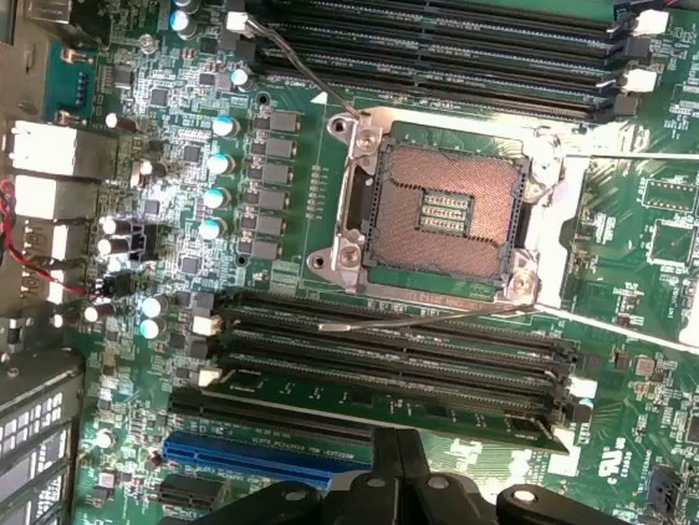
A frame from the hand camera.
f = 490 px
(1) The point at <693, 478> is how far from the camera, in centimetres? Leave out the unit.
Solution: 20.5
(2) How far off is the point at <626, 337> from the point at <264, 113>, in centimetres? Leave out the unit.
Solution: 17.5
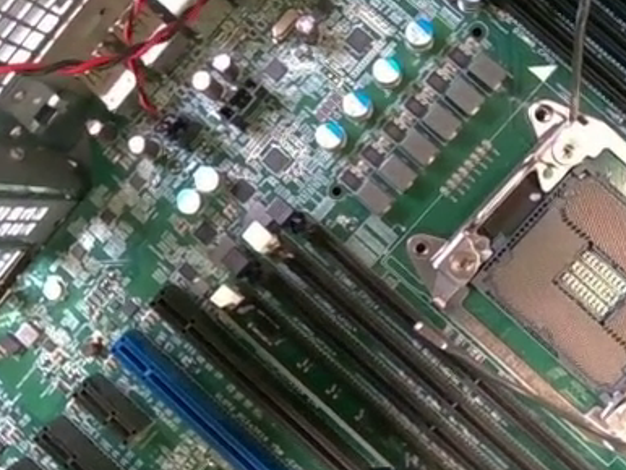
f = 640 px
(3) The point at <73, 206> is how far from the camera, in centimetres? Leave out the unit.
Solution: 22.1
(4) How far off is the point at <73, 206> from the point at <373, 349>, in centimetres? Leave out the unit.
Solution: 11.3
